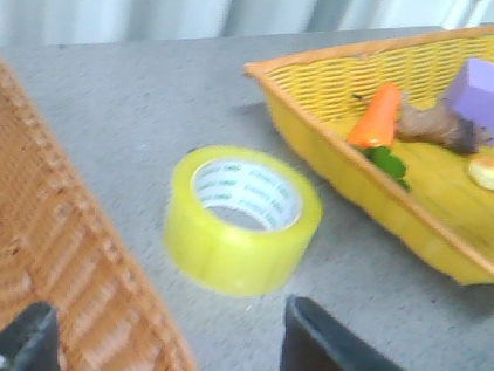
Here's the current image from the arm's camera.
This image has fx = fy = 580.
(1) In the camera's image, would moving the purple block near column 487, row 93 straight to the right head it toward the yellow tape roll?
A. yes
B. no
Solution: B
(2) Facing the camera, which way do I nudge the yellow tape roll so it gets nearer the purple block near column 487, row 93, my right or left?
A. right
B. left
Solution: B
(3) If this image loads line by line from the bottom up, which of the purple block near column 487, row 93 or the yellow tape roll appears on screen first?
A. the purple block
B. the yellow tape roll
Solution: B
